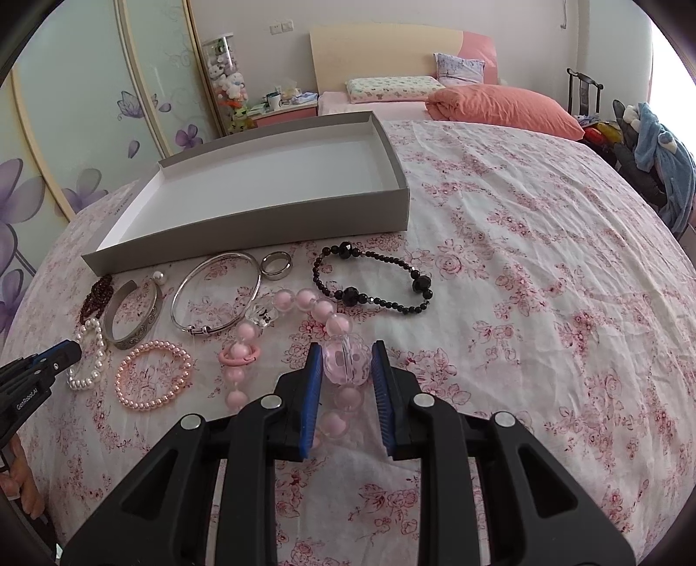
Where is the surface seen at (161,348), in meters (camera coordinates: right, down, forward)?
(-0.121, 0.042, 0.141)

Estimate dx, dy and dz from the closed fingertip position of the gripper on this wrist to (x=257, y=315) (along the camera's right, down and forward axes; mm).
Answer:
(-53, -17, 21)

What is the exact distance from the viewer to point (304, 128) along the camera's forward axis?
302mm

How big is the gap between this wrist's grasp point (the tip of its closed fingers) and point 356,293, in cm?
3.6

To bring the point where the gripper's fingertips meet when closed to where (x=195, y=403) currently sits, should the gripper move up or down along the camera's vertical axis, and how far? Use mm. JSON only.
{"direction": "down", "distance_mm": 30}

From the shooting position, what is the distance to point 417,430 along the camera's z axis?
6.5 centimetres

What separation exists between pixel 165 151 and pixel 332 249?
1643 millimetres

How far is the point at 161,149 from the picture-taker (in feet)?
3.78

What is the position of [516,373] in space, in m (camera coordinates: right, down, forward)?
(0.086, 0.046, 0.111)

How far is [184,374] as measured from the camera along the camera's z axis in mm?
129

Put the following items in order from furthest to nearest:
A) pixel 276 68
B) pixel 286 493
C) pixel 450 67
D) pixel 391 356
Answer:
pixel 276 68 → pixel 450 67 → pixel 391 356 → pixel 286 493

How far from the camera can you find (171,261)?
0.633ft

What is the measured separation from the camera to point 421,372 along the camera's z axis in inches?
4.75

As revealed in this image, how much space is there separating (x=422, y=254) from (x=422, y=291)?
0.106 feet

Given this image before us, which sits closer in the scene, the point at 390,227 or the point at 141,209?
the point at 390,227

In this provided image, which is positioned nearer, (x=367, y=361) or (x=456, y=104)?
(x=367, y=361)

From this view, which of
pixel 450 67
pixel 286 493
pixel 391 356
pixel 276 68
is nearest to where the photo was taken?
pixel 286 493

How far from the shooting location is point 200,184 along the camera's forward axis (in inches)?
11.07

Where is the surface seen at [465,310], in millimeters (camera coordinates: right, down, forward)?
(66, 16, 139)

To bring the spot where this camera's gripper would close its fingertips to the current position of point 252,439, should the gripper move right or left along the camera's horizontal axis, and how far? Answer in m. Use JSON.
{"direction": "left", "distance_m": 0.025}

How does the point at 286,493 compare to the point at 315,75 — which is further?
the point at 315,75

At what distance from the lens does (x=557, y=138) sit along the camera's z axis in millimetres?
322

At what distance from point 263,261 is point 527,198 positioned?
23.4cm

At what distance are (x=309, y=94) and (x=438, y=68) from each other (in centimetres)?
99.6

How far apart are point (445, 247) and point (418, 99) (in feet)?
5.65

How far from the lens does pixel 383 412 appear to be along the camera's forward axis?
0.251 ft

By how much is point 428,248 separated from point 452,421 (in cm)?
12.7
